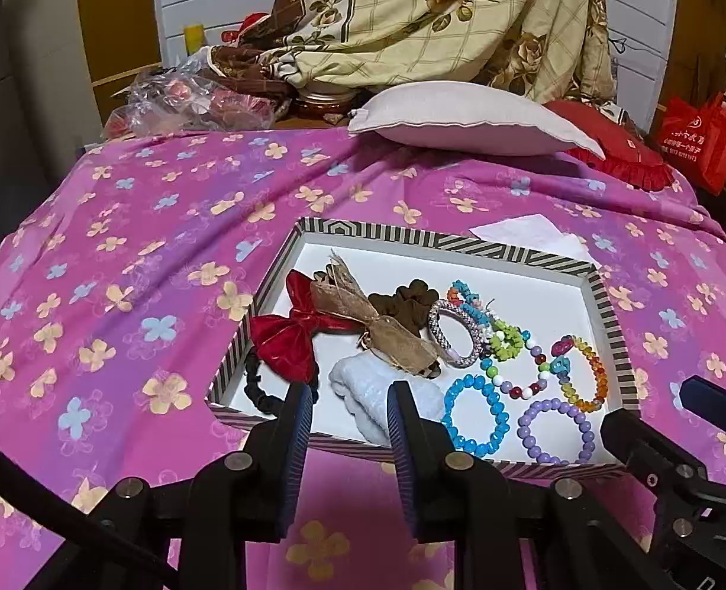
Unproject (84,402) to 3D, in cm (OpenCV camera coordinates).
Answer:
(-25.2, 9.7, 24.8)

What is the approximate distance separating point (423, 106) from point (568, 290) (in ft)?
1.065

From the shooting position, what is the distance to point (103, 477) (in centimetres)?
20.4

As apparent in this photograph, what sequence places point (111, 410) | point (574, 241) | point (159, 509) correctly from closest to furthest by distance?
point (159, 509) → point (111, 410) → point (574, 241)

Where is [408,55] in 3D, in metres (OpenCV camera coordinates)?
(0.117, -0.591, 0.756)

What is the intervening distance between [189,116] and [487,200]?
0.721 m

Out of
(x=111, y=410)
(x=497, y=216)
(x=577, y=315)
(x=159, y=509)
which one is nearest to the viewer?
(x=159, y=509)

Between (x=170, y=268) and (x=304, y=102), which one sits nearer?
(x=170, y=268)

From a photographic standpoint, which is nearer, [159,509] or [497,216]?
[159,509]

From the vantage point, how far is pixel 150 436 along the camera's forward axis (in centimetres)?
23.7

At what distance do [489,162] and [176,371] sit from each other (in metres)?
0.545

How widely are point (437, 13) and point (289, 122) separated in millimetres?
486

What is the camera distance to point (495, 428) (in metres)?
0.251

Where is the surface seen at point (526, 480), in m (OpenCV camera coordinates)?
(0.122, 0.136, 0.224)

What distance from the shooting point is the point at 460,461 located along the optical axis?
0.253 feet

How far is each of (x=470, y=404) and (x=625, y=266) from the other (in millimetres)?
328

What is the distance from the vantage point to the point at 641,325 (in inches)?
12.98

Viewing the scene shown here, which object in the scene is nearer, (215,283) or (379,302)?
(379,302)

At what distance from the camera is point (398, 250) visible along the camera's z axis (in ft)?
1.255

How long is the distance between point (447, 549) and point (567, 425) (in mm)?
140

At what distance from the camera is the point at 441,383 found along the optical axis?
0.282m

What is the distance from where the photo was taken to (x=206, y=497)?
0.063 metres

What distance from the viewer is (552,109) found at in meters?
0.720
